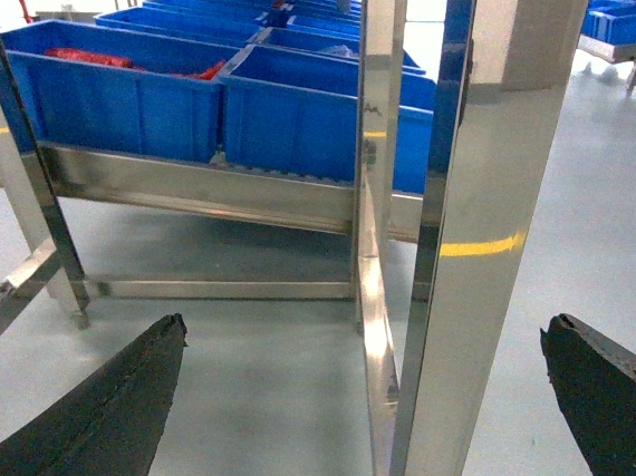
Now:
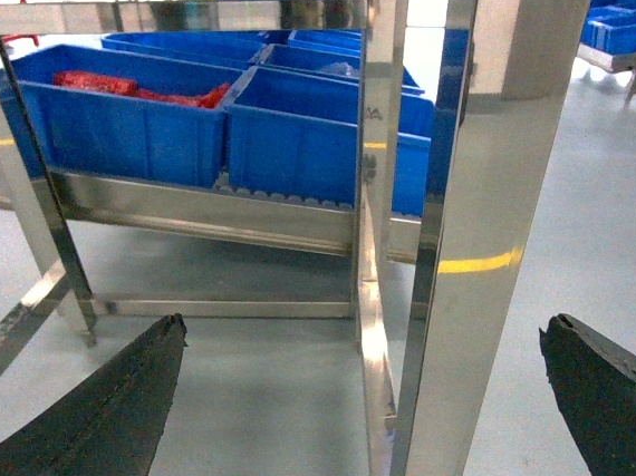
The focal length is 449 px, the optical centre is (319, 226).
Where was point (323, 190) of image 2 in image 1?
[322, 166]
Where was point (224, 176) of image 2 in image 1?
[221, 154]
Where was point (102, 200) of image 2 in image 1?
[94, 175]
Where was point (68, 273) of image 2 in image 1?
[59, 252]
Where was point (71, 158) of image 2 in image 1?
[63, 132]
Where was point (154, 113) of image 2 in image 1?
[148, 85]
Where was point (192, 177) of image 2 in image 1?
[188, 153]
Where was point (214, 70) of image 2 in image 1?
[211, 48]
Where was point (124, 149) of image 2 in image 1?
[117, 124]
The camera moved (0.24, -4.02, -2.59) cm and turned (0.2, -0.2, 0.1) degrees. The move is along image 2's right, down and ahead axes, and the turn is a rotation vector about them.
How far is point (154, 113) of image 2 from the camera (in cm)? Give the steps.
Match in image 1: (148, 85)
Lens distortion: small
Corrected for the turn = (148, 85) rotated by (-0.2, 0.2, -0.1) degrees = (150, 87)
Parallax in y = 87 − 113 = -26 px
Pixels from centre = 87 − 226 = -139 px
Depth = (focal length × move down − pixels from centre × move ahead) ÷ parallax = (449 × (-4.02) − (-139) × (-2.59)) ÷ (-26) = (-1804.98 − 360.01) ÷ (-26) = -2164.99 ÷ (-26) = 83.3 cm
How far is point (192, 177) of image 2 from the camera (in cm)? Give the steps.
Match in image 1: (188, 153)
Lens distortion: small
Corrected for the turn = (188, 153) rotated by (-0.2, 0.2, -0.1) degrees = (190, 155)
Parallax in y = 155 − 177 = -22 px
Pixels from centre = 155 − 226 = -71 px
Depth = (focal length × move down − pixels from centre × move ahead) ÷ parallax = (449 × (-4.02) − (-71) × (-2.59)) ÷ (-22) = (-1804.98 − 183.89) ÷ (-22) = -1988.87 ÷ (-22) = 90.4 cm
